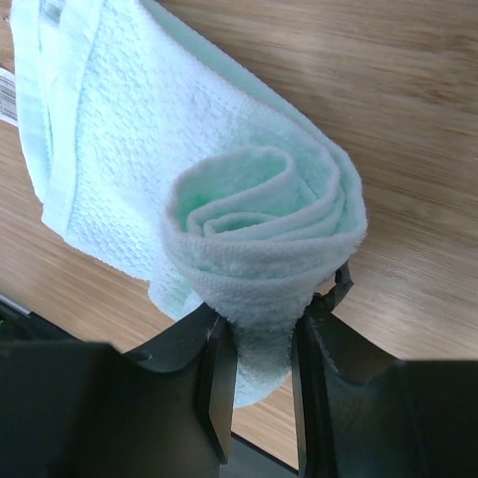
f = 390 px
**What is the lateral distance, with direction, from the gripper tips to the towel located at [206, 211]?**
1.6 centimetres left

